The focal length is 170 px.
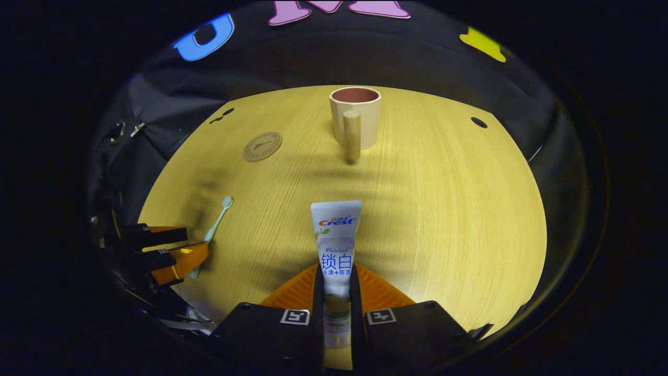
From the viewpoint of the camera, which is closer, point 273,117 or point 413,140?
point 413,140

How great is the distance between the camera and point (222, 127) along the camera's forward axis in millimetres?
417

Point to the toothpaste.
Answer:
(336,246)

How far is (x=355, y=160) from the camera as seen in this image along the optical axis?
26.2cm

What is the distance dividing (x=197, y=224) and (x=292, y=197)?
8.06 inches

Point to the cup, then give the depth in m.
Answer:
[356, 117], 0.175 m

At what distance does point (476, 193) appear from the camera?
0.663ft

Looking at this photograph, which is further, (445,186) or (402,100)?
(402,100)

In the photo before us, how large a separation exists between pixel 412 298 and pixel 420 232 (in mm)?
96

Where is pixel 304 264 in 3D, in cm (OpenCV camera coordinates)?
(-3.6, 9.9, 18.4)

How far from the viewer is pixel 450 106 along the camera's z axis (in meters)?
0.35

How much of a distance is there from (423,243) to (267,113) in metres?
0.50

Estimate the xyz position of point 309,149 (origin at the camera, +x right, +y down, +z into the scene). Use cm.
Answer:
(-4.5, -8.7, 28.9)

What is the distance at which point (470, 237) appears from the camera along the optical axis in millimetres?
169

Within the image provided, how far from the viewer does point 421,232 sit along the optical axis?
0.614ft

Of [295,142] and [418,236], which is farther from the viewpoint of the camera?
[295,142]

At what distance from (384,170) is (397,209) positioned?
73 mm

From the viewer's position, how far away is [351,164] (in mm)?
258

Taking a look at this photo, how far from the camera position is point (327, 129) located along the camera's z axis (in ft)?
1.04
